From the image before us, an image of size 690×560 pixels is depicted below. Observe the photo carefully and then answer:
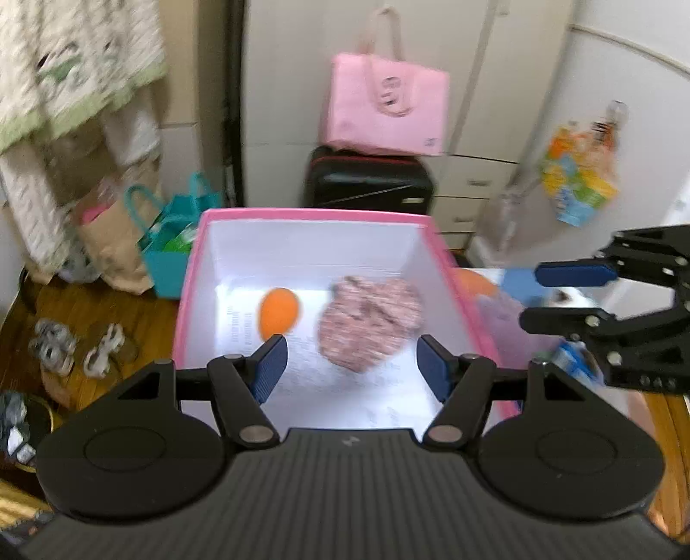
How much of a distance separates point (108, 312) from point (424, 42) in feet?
4.535

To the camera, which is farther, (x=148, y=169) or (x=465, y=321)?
(x=148, y=169)

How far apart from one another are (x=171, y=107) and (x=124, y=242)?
0.452 meters

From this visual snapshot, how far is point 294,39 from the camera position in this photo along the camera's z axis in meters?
0.681

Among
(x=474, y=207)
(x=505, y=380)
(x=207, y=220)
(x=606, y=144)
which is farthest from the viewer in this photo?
(x=474, y=207)

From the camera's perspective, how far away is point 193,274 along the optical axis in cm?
21.0

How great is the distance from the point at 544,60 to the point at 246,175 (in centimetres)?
110.9

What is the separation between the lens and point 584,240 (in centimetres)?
82.5

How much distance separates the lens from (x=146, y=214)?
812 mm

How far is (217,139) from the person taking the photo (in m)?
1.053

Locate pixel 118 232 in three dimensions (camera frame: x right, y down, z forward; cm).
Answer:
(-63.8, -9.3, 72.5)

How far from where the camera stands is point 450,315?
0.817ft

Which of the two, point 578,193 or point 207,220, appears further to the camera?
point 578,193

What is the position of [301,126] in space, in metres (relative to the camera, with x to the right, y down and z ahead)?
(-0.138, -0.411, 0.878)

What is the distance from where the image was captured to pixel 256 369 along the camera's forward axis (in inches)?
4.13

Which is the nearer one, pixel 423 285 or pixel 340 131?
pixel 423 285

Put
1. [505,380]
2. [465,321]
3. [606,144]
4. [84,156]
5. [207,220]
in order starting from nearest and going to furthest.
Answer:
1. [505,380]
2. [465,321]
3. [207,220]
4. [606,144]
5. [84,156]

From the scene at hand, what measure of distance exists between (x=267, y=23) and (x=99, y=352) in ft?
3.637

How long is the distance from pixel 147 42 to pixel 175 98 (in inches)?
10.44

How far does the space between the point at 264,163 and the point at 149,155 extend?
400mm

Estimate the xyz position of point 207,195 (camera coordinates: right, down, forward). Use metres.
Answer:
(-0.432, -0.216, 0.902)

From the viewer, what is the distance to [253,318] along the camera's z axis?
0.309m

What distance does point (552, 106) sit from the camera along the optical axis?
0.907m
